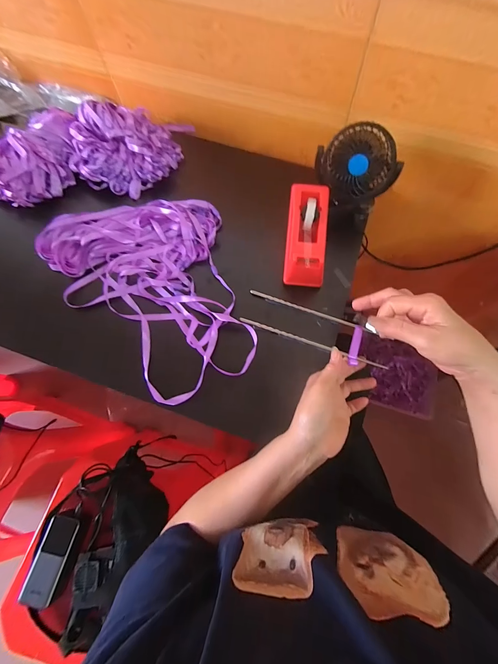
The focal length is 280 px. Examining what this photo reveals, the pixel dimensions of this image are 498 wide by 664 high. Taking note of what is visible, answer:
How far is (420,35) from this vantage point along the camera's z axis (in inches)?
12.56

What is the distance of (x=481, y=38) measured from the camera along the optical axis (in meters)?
0.300

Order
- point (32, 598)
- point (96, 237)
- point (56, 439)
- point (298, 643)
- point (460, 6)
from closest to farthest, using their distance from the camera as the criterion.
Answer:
point (298, 643) < point (460, 6) < point (96, 237) < point (32, 598) < point (56, 439)

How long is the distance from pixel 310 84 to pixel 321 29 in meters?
0.074

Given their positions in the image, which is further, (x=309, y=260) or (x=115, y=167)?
(x=115, y=167)

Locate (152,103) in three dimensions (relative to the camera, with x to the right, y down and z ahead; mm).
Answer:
(-191, -470, 566)

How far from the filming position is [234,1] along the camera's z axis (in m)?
0.356

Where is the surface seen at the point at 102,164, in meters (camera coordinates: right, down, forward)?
(-0.248, -0.294, 0.495)

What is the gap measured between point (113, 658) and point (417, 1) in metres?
0.683

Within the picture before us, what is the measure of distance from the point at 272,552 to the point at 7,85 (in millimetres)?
946

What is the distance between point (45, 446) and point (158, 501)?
14.24 inches

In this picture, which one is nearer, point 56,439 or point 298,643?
point 298,643

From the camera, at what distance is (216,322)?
0.417 m

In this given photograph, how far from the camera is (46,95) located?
0.591 meters

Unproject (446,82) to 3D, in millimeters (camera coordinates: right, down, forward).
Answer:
(276, -349, 351)

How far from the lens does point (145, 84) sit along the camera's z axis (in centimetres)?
53.4

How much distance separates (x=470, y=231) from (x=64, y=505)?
991mm

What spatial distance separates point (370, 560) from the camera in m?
0.267

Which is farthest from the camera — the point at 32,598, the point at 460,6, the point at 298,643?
the point at 32,598

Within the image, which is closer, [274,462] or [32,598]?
[274,462]

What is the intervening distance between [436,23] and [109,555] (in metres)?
0.938

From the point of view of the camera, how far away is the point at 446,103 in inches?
14.66

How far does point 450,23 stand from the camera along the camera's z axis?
29.9 cm
